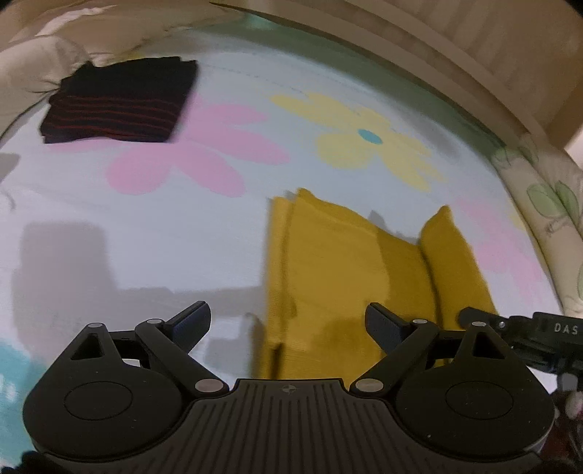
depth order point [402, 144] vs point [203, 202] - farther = Point [402, 144]
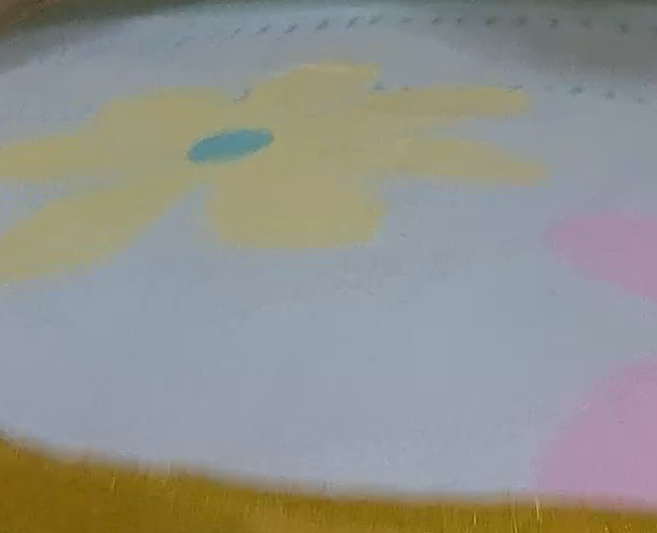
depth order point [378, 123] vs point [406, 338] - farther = Point [378, 123]
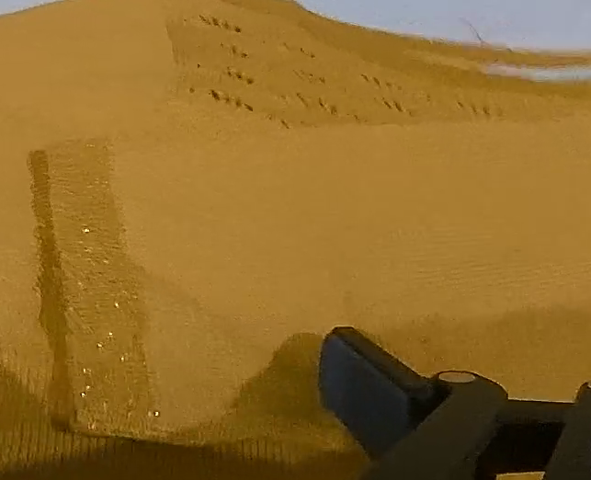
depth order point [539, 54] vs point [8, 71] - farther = Point [539, 54]
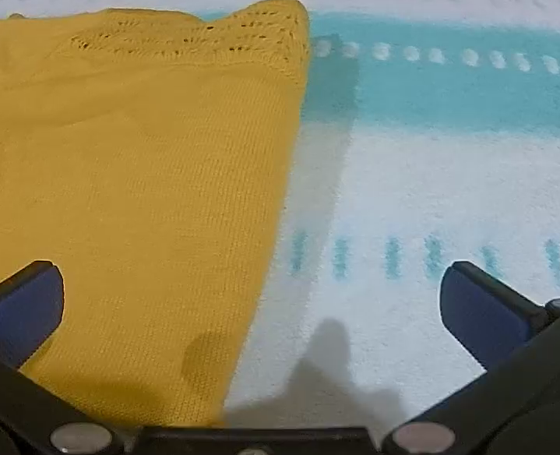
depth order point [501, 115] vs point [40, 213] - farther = Point [501, 115]
